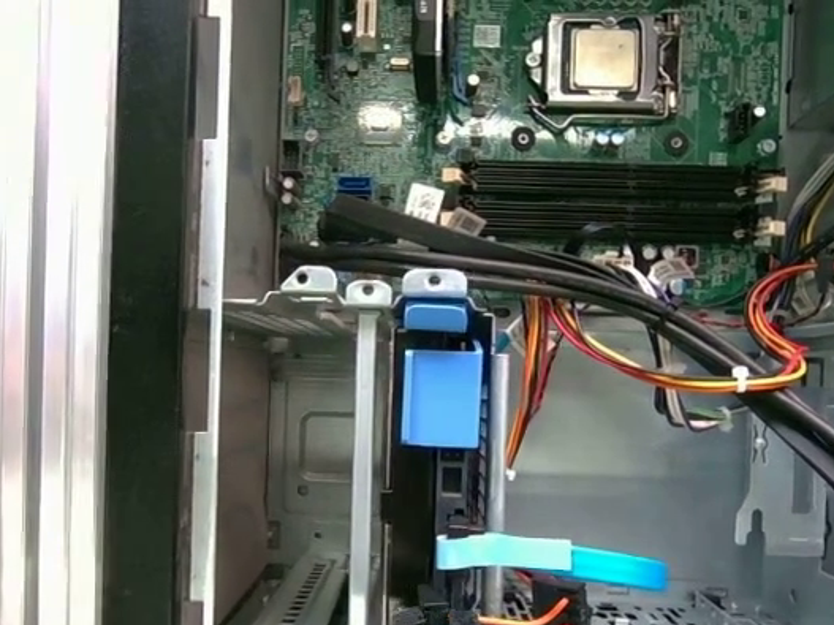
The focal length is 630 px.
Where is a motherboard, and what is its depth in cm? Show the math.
Pixel: (554, 117)
Opposite edges: (283, 143), (779, 153)
Apparent size = sqrt((779 - 283)**2 + (153 - 143)**2) = 496 px
Actual size ~ 24.3 cm
Distance from the camera = focal length * actual size / apparent size = 630 * 24.3 / 496 = 30.9 cm
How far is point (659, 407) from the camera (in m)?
0.27
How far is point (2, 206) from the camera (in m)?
0.34
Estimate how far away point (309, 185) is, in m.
0.31
